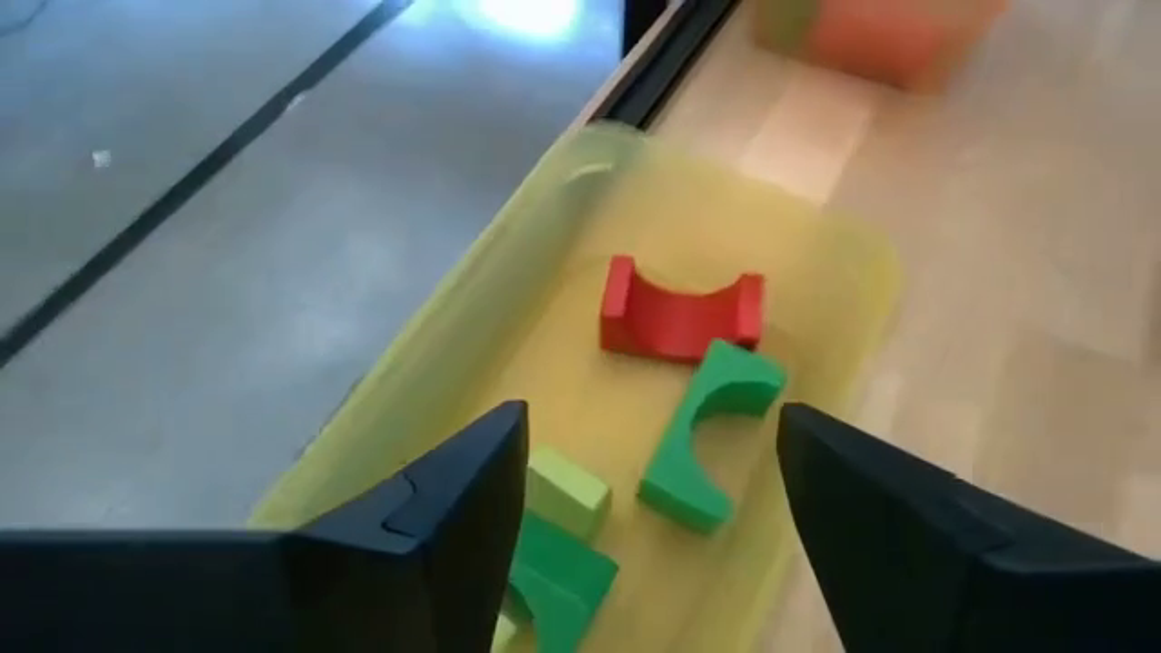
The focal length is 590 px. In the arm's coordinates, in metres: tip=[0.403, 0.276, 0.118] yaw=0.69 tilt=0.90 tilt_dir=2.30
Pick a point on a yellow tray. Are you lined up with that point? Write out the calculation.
Yellow tray: pixel (826, 272)
Where the gripper would land, going straight down: (633, 554)
Gap right in the picture ~ 0.072 m
Gap up in the picture ~ 0.087 m
Picture right, in the arm's axes = (cos(yaw), sin(yaw)) = (cos(0.69), sin(0.69)) = (0.771, 0.637)
Picture up, in the arm's axes = (-sin(yaw), cos(yaw)) = (-0.637, 0.771)
Move = gap right * picture right + gap up * picture up = 0.072 * (0.771, 0.637) + 0.087 * (-0.637, 0.771) = (0.000, 0.113) m
Goal = tip + move = (0.403, 0.276) + (0.000, 0.113) = (0.403, 0.389) m
Length of the move = sqrt(0.000**2 + 0.113**2) = 0.113 m
Lined up (within 0.02 m)? 0.113 >= 0.02, so no
